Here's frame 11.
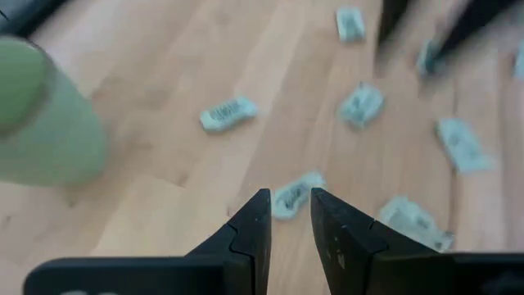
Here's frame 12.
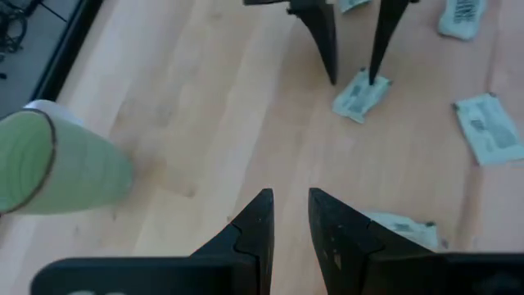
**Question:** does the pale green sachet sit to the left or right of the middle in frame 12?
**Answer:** Right

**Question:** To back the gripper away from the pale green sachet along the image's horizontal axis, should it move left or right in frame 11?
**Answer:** Left

